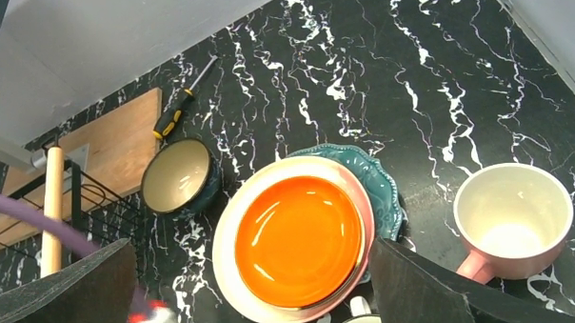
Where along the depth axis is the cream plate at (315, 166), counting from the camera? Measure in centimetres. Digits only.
50.8
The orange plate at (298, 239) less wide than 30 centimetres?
Yes
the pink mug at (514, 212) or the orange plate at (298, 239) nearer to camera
pink mug
